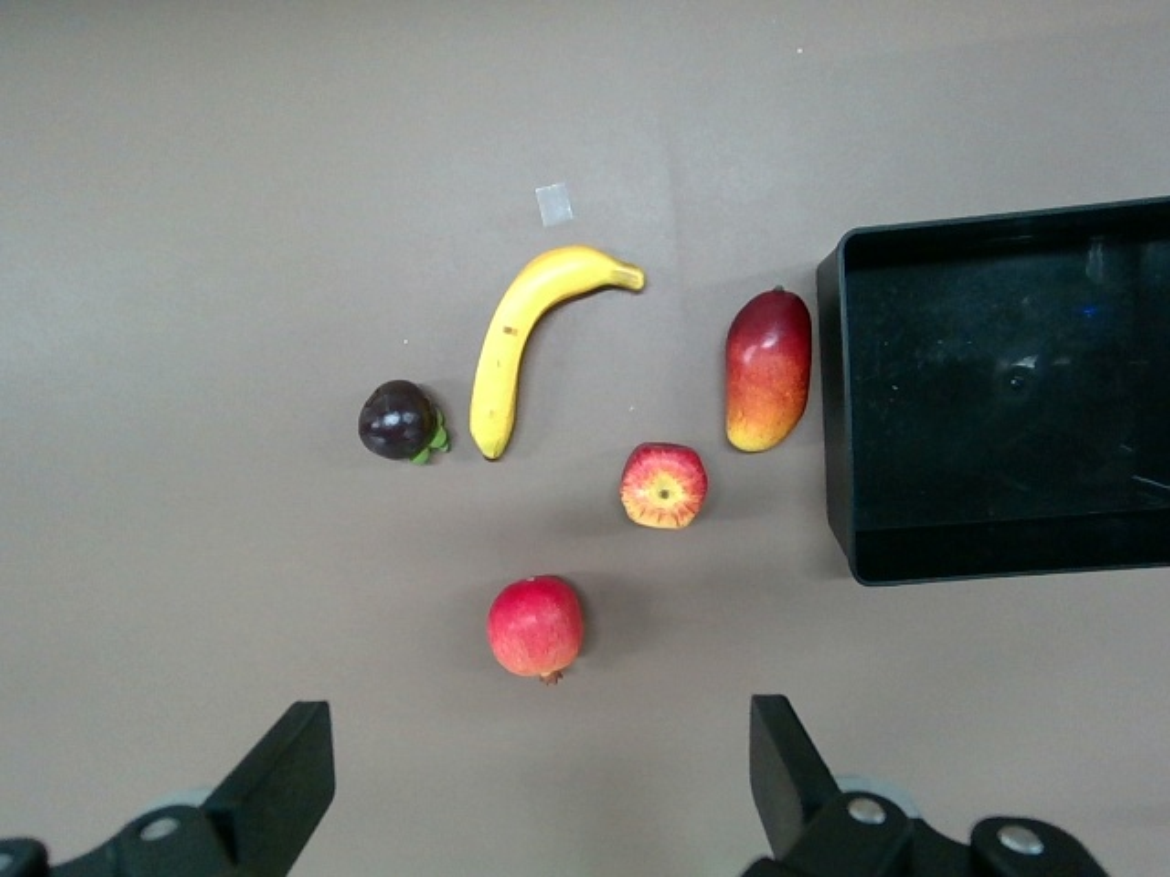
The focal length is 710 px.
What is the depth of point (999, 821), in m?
0.102
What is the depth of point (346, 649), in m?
0.625
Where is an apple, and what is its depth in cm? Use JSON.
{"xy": [664, 475], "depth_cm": 52.0}
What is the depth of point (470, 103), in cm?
54.5
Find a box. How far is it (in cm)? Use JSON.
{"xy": [997, 346], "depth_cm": 54.5}
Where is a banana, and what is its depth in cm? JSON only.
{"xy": [567, 273], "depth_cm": 52.9}
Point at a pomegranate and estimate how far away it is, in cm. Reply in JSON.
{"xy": [534, 616], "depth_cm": 54.2}
